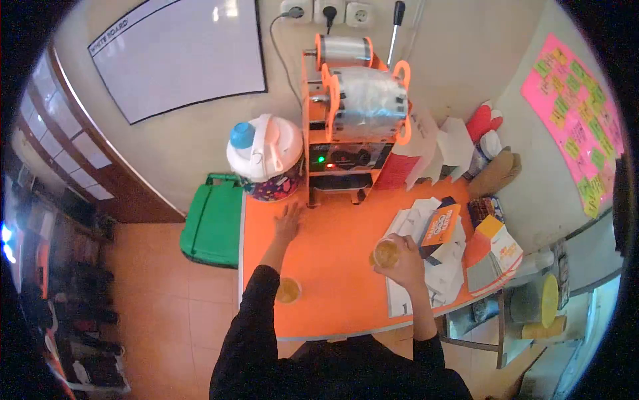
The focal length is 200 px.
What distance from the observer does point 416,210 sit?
752 millimetres

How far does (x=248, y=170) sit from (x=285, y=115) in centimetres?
24.0

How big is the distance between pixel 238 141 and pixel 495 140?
1.057 m

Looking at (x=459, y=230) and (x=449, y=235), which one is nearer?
(x=449, y=235)

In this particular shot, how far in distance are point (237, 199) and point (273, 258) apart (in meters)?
0.556

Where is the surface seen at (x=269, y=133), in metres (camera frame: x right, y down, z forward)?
(-0.146, -0.219, 0.589)

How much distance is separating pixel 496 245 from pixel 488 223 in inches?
3.69

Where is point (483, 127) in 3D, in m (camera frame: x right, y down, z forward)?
(0.763, -0.354, 0.658)

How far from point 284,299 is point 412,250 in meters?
0.374

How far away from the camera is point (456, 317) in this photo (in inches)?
45.55

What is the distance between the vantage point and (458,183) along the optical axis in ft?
2.534

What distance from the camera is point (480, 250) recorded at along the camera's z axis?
22.71 inches

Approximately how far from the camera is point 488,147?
2.134 ft

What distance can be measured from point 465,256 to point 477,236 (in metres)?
0.106

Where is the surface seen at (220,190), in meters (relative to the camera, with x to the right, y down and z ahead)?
(-0.507, -0.075, 0.984)

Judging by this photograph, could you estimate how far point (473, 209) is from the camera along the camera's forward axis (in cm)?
73.2

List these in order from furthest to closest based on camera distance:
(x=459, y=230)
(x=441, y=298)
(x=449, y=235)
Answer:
1. (x=459, y=230)
2. (x=441, y=298)
3. (x=449, y=235)

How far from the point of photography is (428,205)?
76.9cm

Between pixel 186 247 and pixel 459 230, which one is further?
pixel 186 247

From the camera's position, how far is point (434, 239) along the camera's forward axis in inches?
22.90

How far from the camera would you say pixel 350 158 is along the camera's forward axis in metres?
0.477

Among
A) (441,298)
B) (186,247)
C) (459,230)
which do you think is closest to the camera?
(441,298)
